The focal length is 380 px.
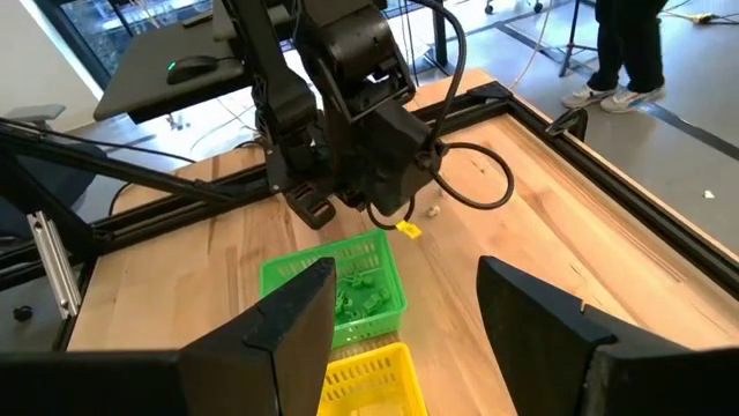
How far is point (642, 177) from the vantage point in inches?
64.15

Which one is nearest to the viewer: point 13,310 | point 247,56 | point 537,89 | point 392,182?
point 392,182

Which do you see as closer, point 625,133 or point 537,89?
point 625,133

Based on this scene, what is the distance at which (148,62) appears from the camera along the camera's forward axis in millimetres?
1010

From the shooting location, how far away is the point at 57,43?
8.830 ft

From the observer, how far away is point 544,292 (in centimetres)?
7.9

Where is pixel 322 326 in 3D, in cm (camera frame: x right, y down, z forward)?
(-1.3, 2.8, 8.8)

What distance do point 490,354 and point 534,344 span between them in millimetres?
328

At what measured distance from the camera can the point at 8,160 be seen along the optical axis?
18.35 inches

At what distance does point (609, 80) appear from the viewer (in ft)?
6.486

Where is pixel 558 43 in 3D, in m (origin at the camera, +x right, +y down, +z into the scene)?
(1.274, -1.154, 2.612)

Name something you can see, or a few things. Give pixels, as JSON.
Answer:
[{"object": "tiny yellow trinket", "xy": [409, 230]}]

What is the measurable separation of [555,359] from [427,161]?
0.277 metres

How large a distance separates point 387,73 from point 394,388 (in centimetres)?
29.7

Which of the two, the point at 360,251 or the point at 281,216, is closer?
the point at 360,251

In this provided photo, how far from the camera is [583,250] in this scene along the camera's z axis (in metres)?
0.432

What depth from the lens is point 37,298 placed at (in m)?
1.680

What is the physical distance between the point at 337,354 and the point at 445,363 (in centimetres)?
11.3
